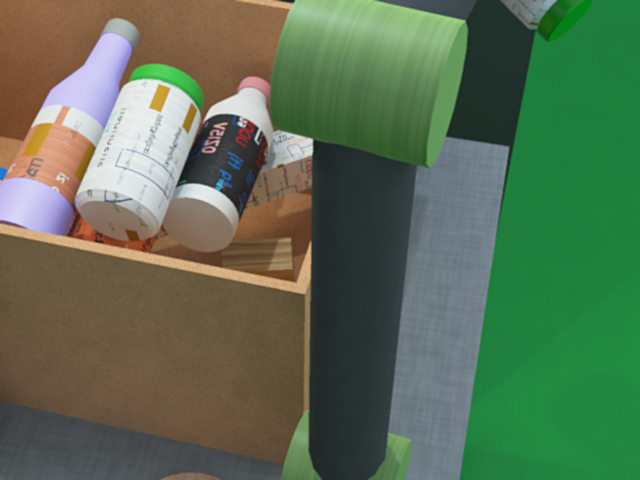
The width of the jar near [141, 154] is 0.064 meters.
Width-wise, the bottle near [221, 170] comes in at 0.058 meters.
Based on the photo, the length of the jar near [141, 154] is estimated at 0.137 meters.
